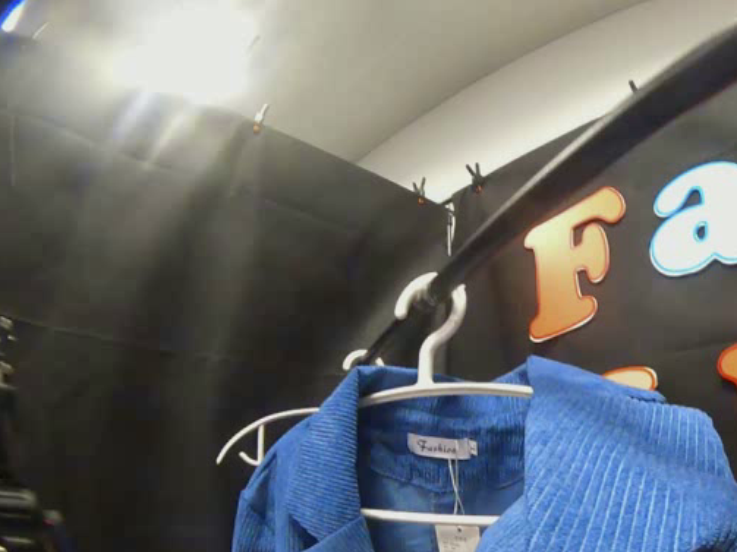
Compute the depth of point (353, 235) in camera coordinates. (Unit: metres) I'd estimate 1.38 metres.
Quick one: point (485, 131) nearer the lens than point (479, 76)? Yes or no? Yes.
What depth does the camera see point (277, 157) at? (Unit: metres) Around 1.38 metres.
